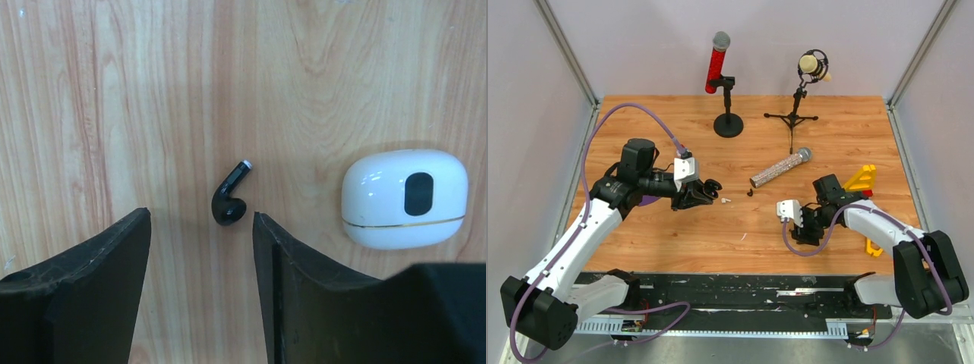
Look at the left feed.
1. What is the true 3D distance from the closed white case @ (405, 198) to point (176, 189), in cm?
Roughly 10.1 cm
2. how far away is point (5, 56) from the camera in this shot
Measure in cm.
Roughly 13.1 cm
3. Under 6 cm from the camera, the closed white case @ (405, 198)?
No
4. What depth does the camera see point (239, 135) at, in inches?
Roughly 6.0 in
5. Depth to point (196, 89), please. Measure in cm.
Roughly 14.5 cm
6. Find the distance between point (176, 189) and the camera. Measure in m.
Roughly 0.155 m
